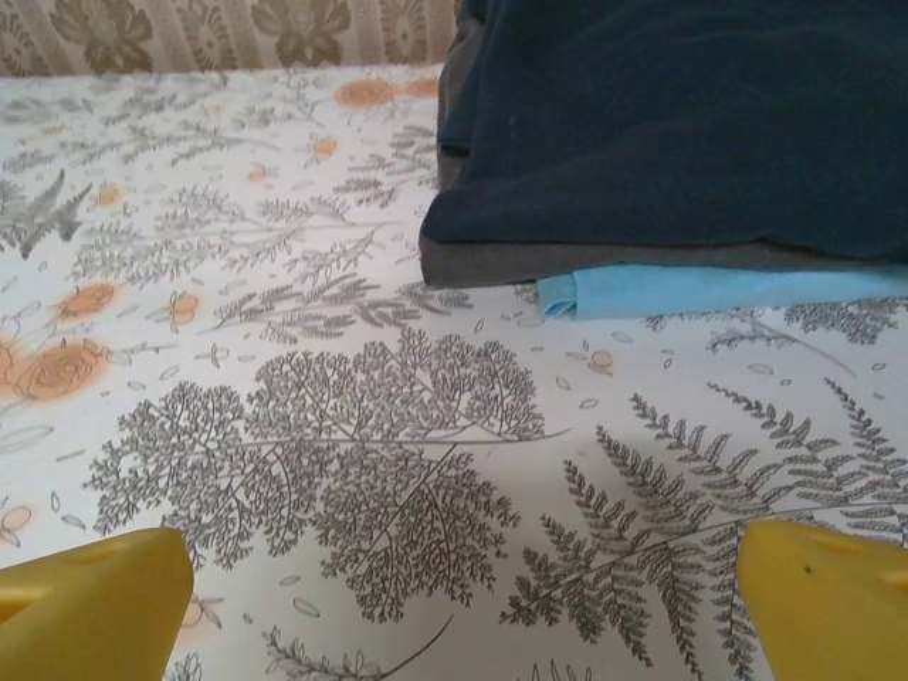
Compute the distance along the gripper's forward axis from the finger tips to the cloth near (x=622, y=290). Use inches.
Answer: The forward distance from the fingertips along the tool axis to the cloth near (x=622, y=290) is 5.2 inches.
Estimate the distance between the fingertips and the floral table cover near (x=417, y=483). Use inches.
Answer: The distance from the fingertips to the floral table cover is 3.5 inches.
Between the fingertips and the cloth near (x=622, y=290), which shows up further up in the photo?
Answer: The cloth near (x=622, y=290) is further up in the photo.
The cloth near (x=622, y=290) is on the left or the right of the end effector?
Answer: To line up with the cloth near (x=622, y=290), the gripper must shift right.
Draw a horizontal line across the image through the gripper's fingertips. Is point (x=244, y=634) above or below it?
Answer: In the image, point (x=244, y=634) is below the gripper's fingertips.
